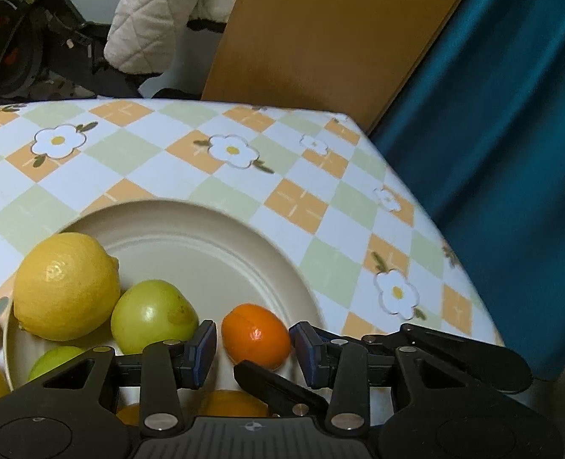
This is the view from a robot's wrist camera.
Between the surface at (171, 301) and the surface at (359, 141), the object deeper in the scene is the surface at (359, 141).
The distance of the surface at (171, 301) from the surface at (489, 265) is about 48.1 centimeters.
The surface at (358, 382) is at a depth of 7.7 centimeters.
